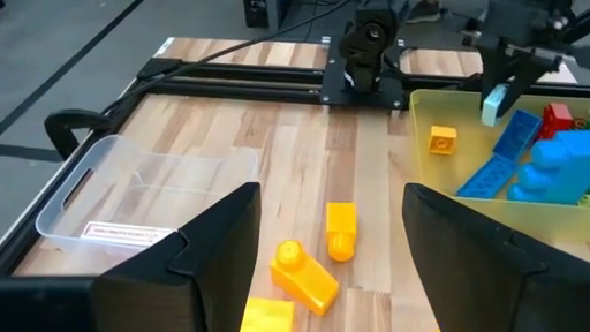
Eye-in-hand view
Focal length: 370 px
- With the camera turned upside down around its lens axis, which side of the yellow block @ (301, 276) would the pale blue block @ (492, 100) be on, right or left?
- left
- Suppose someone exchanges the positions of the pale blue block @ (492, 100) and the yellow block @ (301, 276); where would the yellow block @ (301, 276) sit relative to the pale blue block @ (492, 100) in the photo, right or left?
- right
